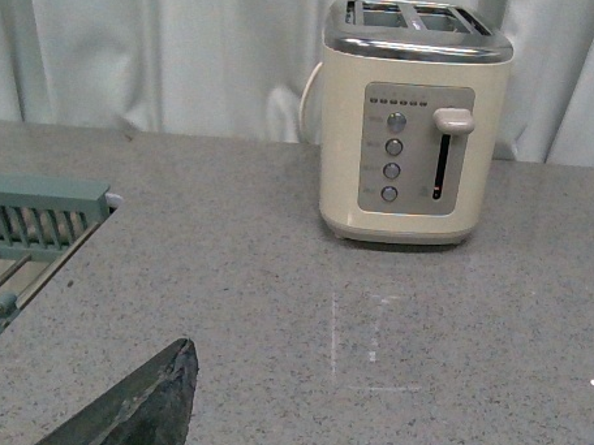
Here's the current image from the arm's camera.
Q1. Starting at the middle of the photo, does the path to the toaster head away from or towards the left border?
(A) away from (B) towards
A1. (A)

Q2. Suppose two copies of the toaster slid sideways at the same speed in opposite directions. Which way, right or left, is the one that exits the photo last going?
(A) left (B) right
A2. (A)

